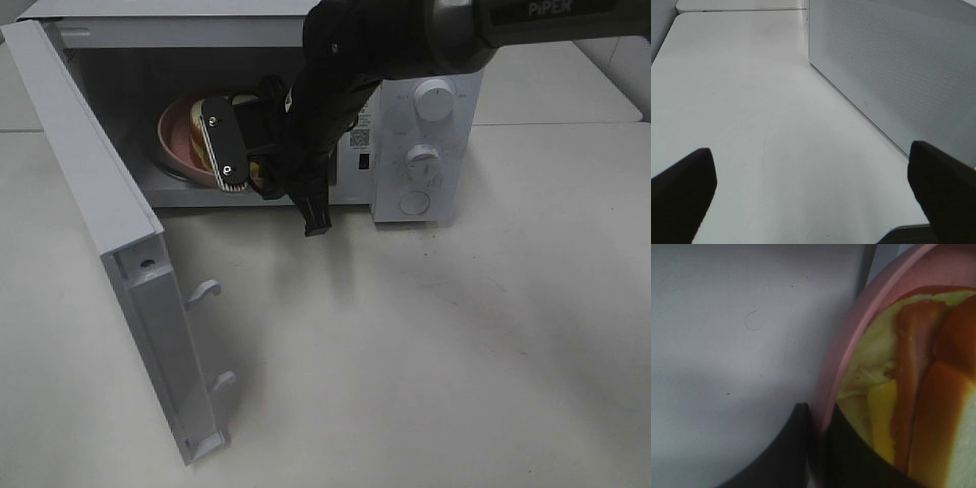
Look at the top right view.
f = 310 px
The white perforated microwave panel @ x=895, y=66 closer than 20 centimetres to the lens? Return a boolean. False
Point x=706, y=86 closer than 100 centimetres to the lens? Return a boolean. True
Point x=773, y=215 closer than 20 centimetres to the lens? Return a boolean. False
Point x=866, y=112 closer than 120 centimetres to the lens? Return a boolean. True
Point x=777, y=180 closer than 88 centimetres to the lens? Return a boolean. True
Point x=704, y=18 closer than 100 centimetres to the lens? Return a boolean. True
